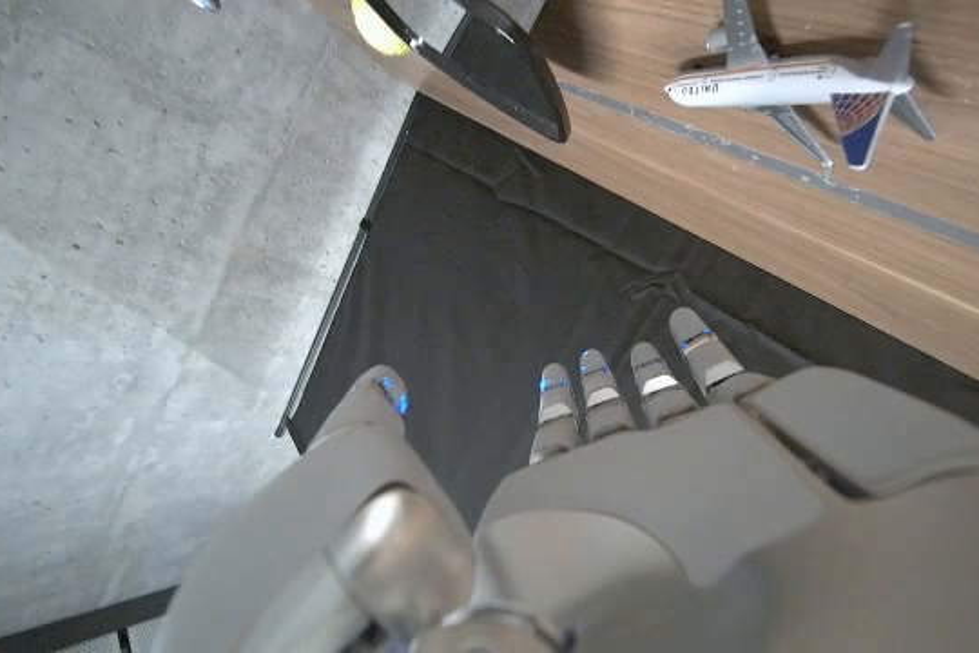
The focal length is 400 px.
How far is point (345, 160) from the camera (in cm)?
102.1
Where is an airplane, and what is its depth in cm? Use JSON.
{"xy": [796, 86], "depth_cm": 17.9}
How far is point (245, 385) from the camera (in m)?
1.091
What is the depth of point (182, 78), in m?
0.762
